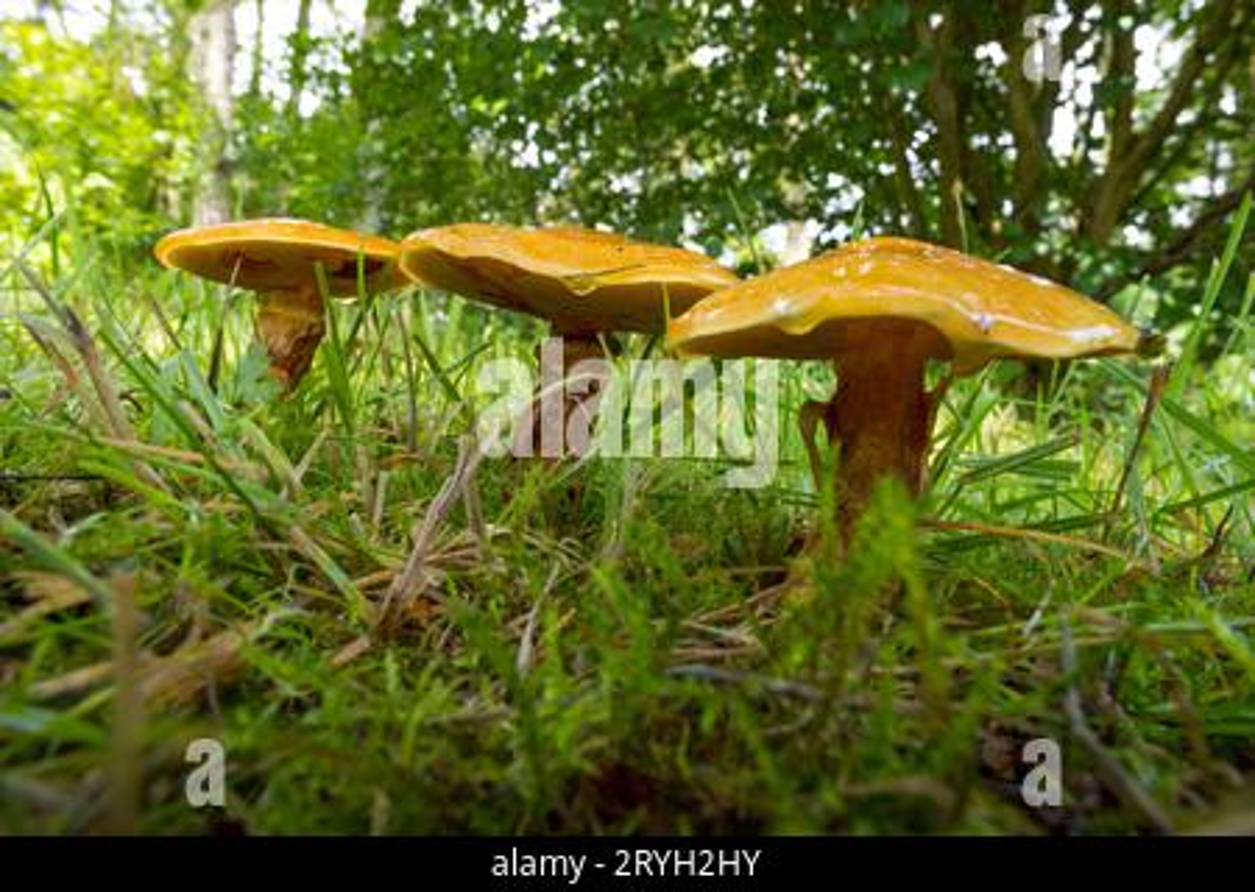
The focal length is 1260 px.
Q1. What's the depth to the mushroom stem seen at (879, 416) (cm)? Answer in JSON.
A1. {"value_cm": 24.2}

